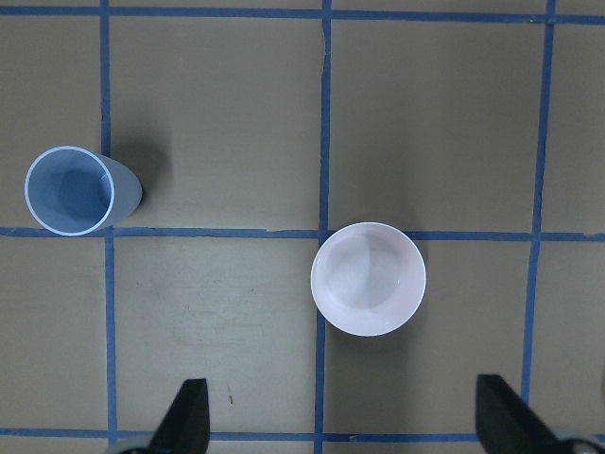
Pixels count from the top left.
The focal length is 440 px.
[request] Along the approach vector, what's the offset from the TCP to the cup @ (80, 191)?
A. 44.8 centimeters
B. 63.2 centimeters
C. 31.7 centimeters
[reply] C
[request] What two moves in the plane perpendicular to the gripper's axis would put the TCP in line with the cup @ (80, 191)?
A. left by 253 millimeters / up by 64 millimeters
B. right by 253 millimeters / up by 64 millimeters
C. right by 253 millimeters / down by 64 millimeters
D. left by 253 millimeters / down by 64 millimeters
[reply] A
